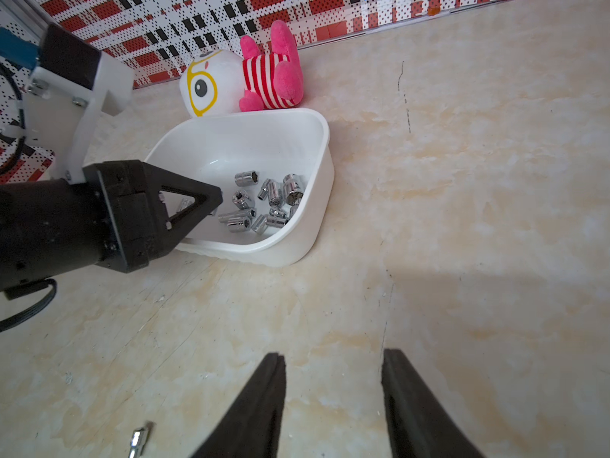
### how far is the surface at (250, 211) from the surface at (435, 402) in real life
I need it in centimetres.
28.0 cm

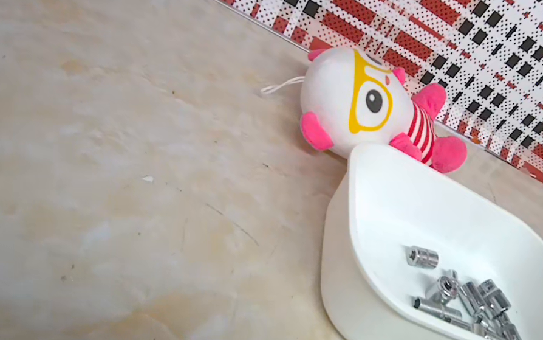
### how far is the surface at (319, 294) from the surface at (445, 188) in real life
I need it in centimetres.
16.0 cm

